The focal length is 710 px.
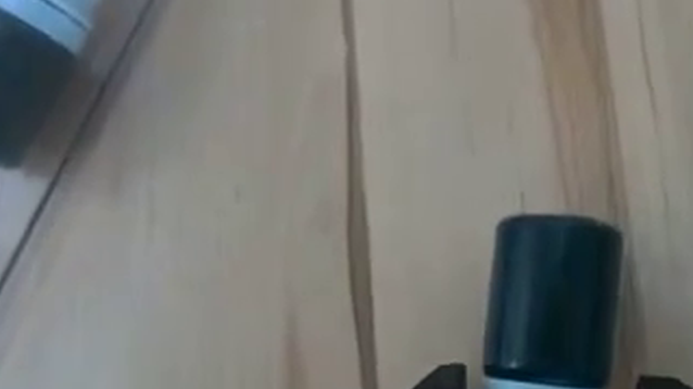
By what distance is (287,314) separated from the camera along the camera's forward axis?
0.118 metres

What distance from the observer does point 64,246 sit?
135 millimetres

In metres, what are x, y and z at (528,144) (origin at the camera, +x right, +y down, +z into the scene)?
(0.029, -0.008, 0.111)

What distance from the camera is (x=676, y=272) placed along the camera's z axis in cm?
9.8

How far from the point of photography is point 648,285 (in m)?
0.099

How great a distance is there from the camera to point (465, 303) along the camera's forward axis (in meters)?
0.107

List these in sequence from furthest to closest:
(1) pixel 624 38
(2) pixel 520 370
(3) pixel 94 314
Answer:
1. (3) pixel 94 314
2. (1) pixel 624 38
3. (2) pixel 520 370

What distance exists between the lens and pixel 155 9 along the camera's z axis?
5.54 inches

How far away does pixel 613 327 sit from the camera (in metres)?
0.091

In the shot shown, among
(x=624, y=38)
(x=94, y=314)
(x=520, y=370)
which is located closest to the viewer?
(x=520, y=370)

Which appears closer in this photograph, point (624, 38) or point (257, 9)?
point (624, 38)

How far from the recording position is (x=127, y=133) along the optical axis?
0.136m

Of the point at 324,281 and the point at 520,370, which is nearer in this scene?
the point at 520,370

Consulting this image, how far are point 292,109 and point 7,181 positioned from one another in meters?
0.055

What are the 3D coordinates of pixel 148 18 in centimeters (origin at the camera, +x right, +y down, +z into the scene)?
(-3.4, -3.1, 14.1)

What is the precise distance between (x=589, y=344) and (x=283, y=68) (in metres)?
0.072

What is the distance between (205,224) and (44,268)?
1.22 inches

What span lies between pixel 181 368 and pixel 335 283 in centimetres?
3.0

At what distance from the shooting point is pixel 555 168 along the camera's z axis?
0.355 ft

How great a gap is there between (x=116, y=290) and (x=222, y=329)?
0.070 feet

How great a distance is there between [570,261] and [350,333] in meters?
0.039

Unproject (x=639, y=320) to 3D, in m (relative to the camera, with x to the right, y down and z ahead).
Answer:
(0.044, 0.019, 0.098)

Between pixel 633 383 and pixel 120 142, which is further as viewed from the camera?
pixel 120 142
